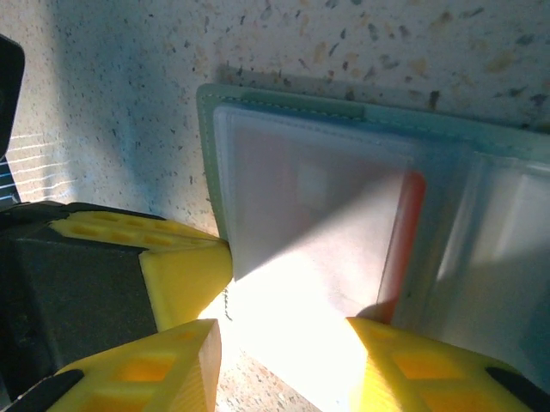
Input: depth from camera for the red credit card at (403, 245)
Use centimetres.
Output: 7.3 centimetres
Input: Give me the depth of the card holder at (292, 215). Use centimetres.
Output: 9.3 centimetres
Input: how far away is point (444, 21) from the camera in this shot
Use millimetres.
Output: 64 millimetres
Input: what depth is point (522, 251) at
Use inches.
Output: 2.4 inches
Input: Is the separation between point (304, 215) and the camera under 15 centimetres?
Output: Yes
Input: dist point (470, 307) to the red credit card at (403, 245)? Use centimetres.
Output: 1.9 centimetres
